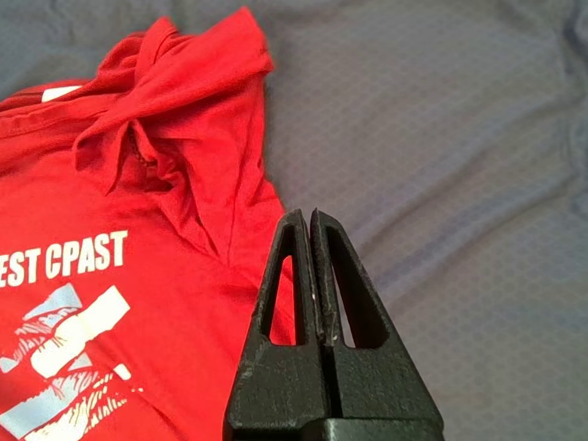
Q: How far away from the viewer does point column 226, row 380 sit? Answer in cm.
A: 24.9 cm
Q: Checking: how far is point column 573, row 288 from point column 226, row 380? Answer in cm.
A: 21.9 cm
Q: depth check: point column 30, row 381 beyond point column 573, row 288? Reply YES or NO.
A: YES
